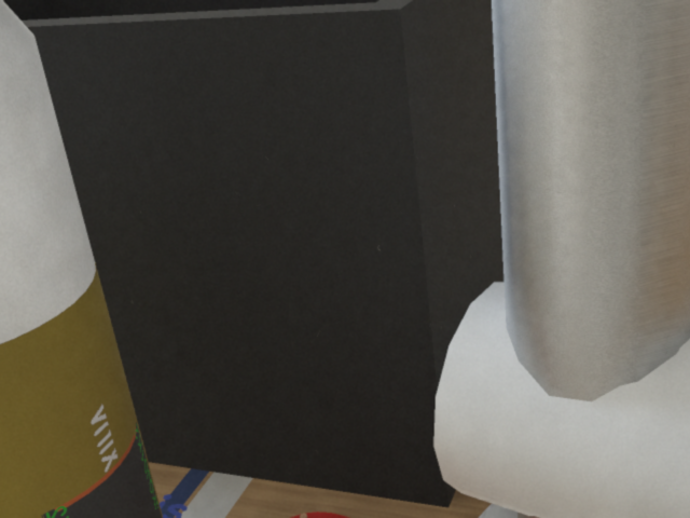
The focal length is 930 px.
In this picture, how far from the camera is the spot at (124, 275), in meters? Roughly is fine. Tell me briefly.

The spot at (124, 275) is at a depth of 0.42 metres.

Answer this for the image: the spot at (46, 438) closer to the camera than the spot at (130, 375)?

Yes

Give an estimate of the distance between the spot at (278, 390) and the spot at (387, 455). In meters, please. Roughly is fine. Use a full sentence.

distance from the spot at (278, 390) to the spot at (387, 455) is roughly 0.06 metres

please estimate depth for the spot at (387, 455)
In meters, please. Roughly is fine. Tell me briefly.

The depth at the spot at (387, 455) is 0.41 metres.

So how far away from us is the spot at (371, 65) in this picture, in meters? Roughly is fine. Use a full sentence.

The z-distance from the camera to the spot at (371, 65) is 0.33 metres.

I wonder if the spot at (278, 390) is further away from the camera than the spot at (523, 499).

Yes

